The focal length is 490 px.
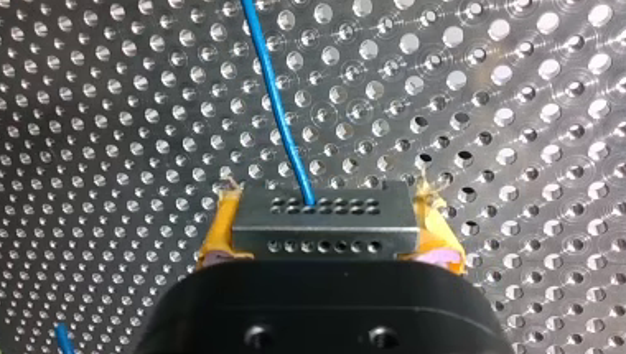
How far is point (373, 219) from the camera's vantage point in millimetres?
113

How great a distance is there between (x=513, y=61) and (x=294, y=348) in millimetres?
192

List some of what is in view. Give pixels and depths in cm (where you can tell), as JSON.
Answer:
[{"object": "connector", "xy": [322, 216], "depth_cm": 11.5}, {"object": "blue cable", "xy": [280, 114]}, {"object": "table", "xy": [551, 101], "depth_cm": 22.2}]

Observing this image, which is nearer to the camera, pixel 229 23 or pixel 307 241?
pixel 307 241

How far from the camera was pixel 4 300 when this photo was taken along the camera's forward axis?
0.44m

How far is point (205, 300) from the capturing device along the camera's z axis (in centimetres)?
7.9

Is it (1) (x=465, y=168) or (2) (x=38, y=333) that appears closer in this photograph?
(1) (x=465, y=168)

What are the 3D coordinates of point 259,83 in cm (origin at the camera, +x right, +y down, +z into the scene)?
(-2.9, -5.1, 26.6)

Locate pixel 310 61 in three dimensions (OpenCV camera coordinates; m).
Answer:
(-0.001, -0.059, 0.251)

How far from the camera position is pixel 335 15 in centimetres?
23.8

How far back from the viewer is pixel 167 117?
29.6 centimetres

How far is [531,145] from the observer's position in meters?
0.23

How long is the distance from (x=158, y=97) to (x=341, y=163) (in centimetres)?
11.7

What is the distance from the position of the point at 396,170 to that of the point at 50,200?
0.26 meters

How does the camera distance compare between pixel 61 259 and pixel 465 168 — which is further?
pixel 61 259

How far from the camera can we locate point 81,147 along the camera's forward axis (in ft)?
1.08

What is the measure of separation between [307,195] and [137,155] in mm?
226

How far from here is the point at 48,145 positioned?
1.116 ft
